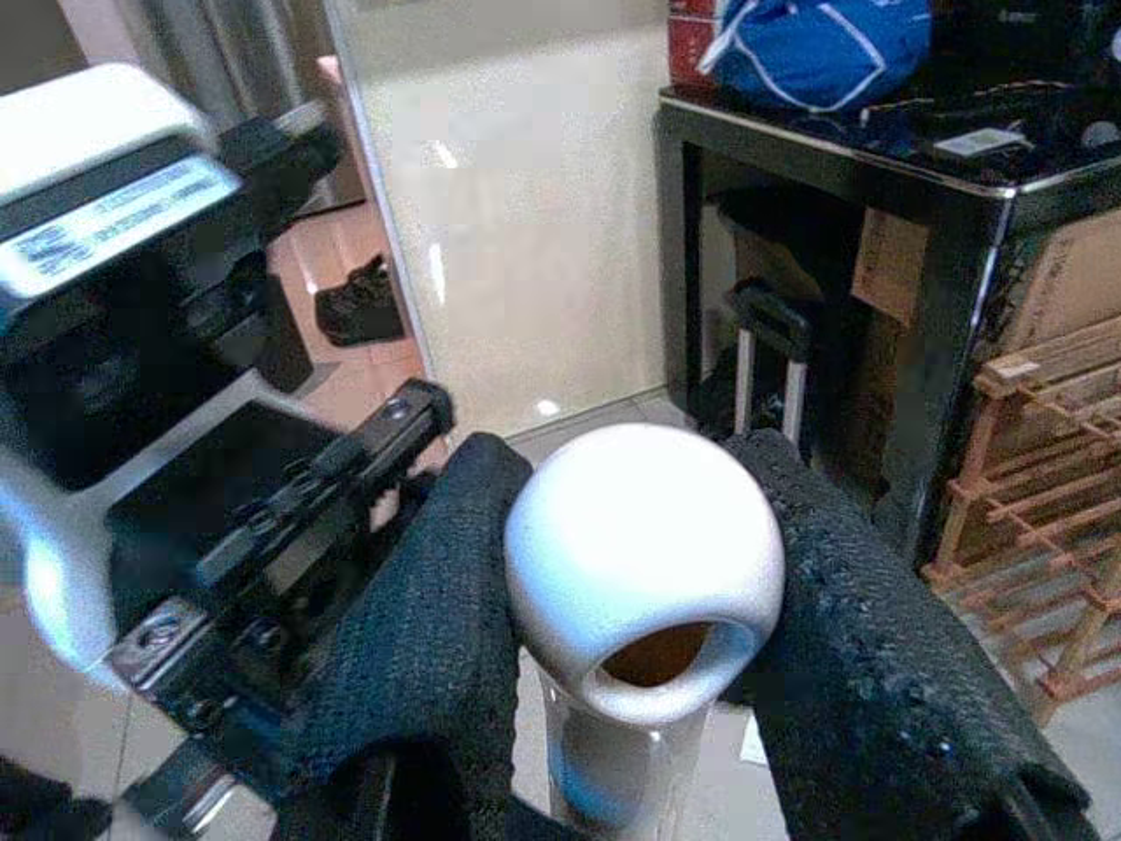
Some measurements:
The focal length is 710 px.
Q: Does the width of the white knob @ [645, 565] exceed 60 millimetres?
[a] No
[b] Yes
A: a
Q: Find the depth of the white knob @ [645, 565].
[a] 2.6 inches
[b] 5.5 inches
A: a
